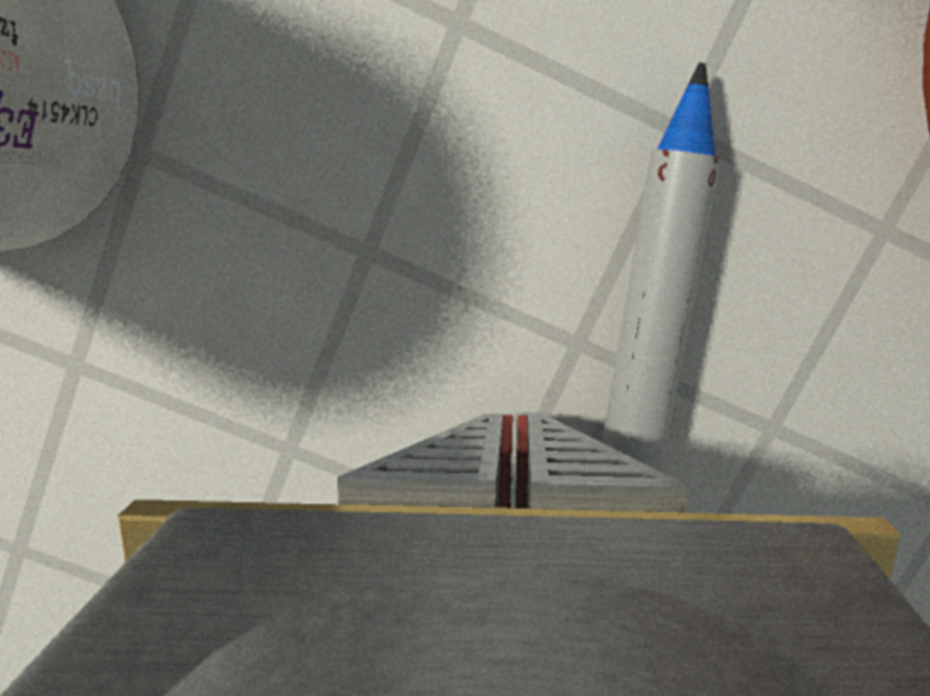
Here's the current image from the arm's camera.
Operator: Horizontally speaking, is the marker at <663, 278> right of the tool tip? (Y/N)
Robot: Y
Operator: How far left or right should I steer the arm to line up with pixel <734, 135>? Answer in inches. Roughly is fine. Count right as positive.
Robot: 2
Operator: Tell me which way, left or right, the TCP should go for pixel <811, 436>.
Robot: right
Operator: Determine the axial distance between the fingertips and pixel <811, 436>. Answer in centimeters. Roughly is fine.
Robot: 1
